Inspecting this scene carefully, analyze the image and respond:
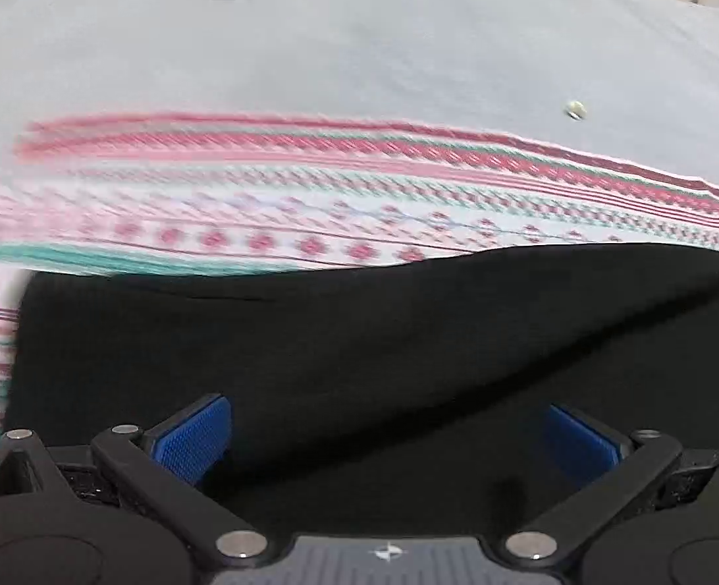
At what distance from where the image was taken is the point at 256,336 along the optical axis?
205 mm

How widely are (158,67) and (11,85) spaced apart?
0.191m

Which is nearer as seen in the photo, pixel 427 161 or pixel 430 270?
pixel 430 270

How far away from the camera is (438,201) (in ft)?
0.929

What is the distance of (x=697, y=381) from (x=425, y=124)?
0.821 feet

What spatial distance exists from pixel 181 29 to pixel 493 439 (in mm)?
512

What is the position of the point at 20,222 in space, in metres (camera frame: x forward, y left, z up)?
(0.261, 0.223, 0.045)

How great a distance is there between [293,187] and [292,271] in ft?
0.243

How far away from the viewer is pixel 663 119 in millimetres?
390

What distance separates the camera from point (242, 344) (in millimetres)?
203

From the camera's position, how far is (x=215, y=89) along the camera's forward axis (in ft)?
1.191

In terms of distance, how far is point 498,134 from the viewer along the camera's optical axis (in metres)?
0.337

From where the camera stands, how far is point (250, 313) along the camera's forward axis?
0.700ft

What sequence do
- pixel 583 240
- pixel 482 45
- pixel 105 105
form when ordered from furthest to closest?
pixel 482 45 > pixel 105 105 > pixel 583 240

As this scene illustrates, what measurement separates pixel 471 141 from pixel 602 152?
0.361 feet

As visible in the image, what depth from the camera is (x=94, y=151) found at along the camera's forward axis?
0.308 metres

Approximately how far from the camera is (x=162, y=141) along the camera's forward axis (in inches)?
12.39

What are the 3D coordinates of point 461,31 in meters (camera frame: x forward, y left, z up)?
(0.478, -0.109, 0.290)

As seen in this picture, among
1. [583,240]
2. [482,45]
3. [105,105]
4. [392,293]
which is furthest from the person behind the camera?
[482,45]

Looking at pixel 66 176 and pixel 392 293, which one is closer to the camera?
pixel 392 293

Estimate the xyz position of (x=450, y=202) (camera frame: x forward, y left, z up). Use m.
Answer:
(0.284, -0.054, 0.054)

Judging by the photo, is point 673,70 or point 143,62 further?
point 673,70

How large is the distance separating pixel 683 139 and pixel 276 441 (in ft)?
1.425
